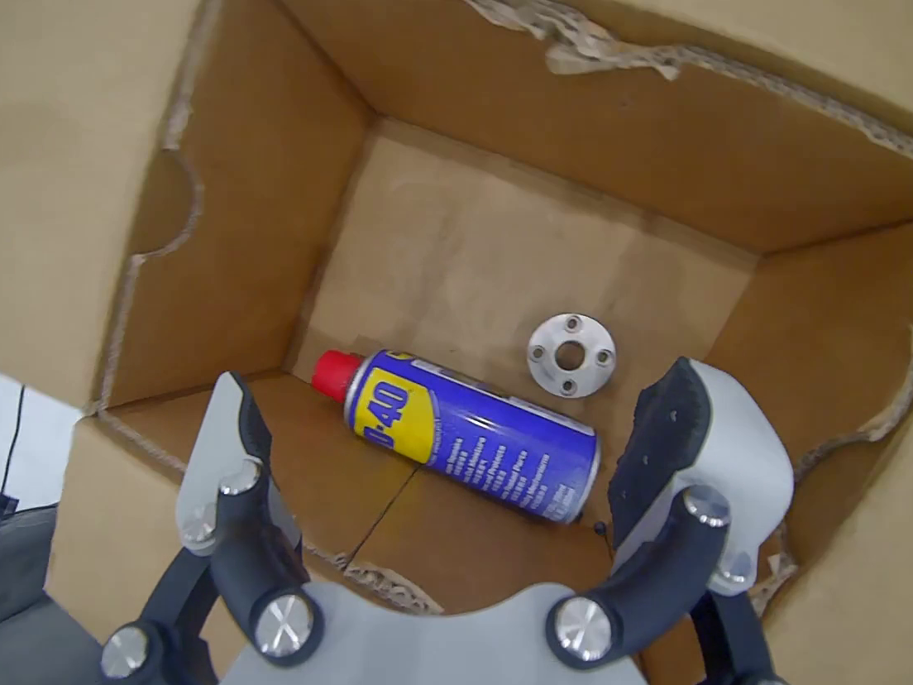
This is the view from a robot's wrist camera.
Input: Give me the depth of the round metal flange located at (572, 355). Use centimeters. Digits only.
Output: 27.4
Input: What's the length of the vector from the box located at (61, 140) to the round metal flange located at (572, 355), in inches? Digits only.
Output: 11.8
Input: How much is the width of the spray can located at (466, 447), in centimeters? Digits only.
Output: 6.1
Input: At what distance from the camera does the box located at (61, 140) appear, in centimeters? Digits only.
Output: 16.8
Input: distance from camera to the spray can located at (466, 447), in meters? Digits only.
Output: 0.242
